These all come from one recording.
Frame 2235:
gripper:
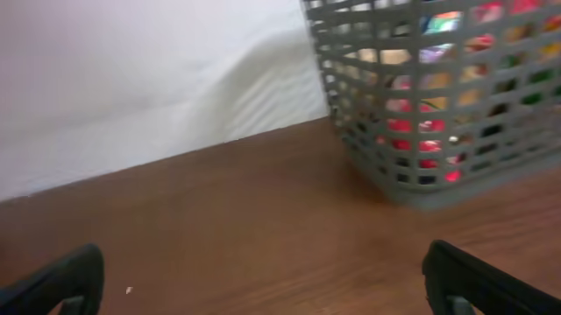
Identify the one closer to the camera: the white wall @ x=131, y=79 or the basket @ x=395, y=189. basket
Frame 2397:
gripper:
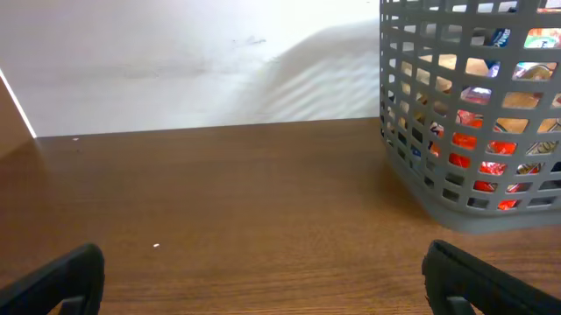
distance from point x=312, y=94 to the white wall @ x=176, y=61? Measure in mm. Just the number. 282
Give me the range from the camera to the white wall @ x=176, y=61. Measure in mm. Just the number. 562
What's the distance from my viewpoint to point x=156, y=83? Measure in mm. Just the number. 581
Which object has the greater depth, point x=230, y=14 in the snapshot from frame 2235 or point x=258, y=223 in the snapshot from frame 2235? point x=230, y=14 in the snapshot from frame 2235
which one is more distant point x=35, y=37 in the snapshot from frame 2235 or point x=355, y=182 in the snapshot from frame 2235 point x=35, y=37 in the snapshot from frame 2235
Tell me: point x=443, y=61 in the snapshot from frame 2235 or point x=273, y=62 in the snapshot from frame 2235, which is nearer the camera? point x=443, y=61 in the snapshot from frame 2235
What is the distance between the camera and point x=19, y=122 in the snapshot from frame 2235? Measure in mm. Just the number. 538
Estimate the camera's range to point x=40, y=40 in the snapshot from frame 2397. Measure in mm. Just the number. 537
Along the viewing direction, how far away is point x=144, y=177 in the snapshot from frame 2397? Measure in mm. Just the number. 467
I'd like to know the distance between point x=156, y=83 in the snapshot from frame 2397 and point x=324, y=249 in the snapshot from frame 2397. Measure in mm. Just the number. 478
